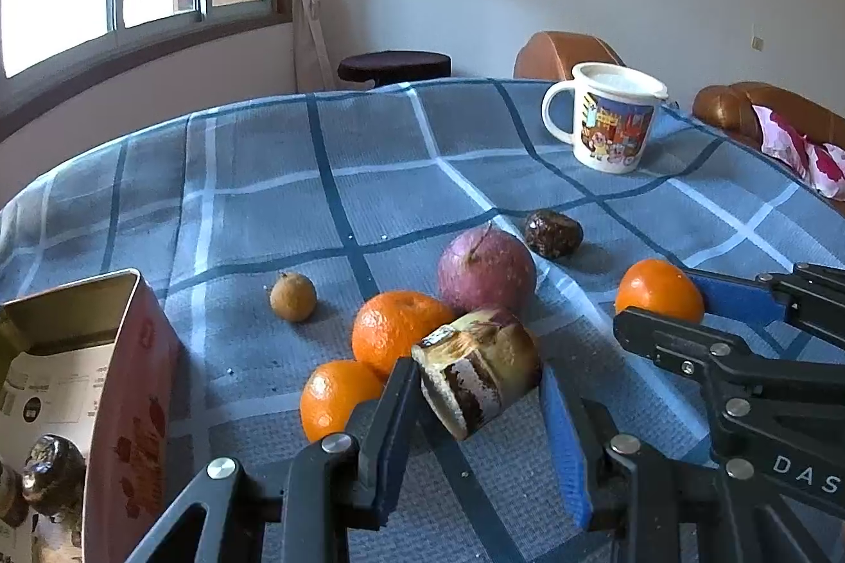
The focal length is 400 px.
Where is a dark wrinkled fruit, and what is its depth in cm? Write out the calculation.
Location: (553, 233)
Edge pixels: (525, 224), (579, 246)
Apparent size = √((579 − 525)² + (246 − 224)²) = 58 px
Actual size ≈ 3.8 cm
Depth = focal length × actual size / apparent size = 400 × 3.8 / 58 = 26.2 cm
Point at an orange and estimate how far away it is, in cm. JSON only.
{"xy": [652, 285], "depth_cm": 14.3}
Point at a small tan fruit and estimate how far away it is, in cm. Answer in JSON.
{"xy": [292, 297], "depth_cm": 18.4}
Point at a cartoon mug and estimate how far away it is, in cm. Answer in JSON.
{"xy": [617, 100], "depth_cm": 32.3}
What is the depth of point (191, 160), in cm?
28.0
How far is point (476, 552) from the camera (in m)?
0.113
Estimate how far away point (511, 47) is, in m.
2.178
